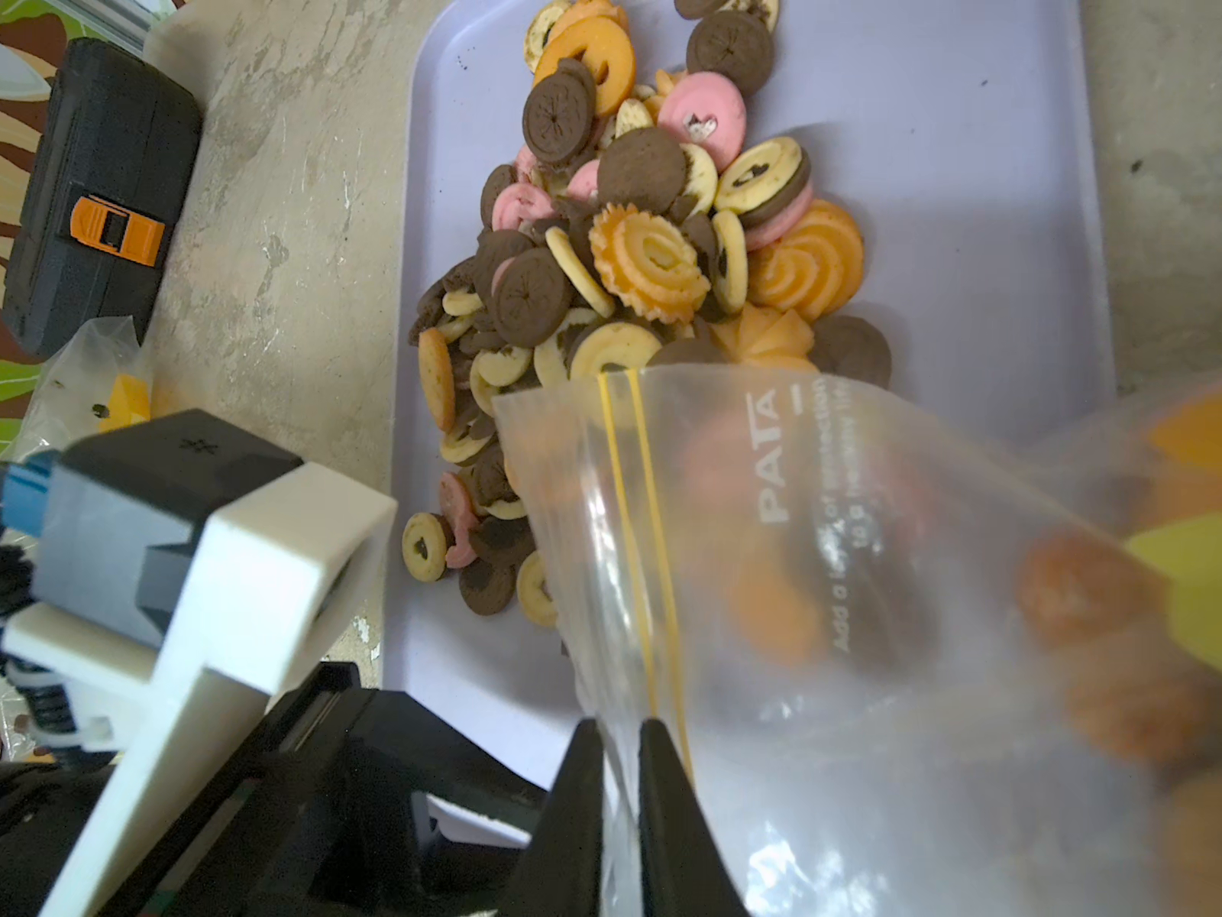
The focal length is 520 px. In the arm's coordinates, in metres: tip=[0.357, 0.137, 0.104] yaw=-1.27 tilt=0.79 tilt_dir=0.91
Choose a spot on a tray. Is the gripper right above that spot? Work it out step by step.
Tray: pixel (932, 97)
Spot straight below the gripper: (751, 659)
Error right in the picture ~ 0.064 m
Error up in the picture ~ 0.165 m
Picture right, in the arm's axes = (cos(yaw), sin(yaw)) = (cos(-1.27), sin(-1.27)) = (0.296, -0.955)
Picture up, in the arm's axes = (-sin(yaw), cos(yaw)) = (0.955, 0.296)
Move = error right * picture right + error up * picture up = 0.064 * (0.296, -0.955) + 0.165 * (0.955, 0.296) = (0.177, -0.012) m
Target = tip + move = (0.357, 0.137) + (0.177, -0.012) = (0.534, 0.125) m
Length of the move = sqrt(0.177**2 + (-0.012)**2) = 0.177 m
Lined up (within 0.02 m)? 0.177 >= 0.02, so no
